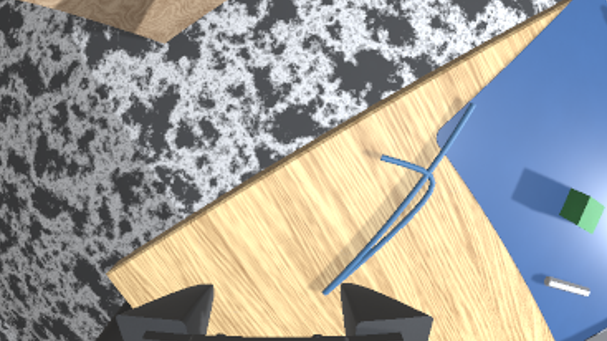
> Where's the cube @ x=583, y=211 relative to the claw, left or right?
Right
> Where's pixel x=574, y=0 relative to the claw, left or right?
Right
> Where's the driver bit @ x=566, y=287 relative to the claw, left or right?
Right
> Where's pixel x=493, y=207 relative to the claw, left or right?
Right
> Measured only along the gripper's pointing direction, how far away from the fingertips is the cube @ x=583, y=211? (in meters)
Around 0.052 m
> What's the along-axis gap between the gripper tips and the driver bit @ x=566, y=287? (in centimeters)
Around 6.5 cm
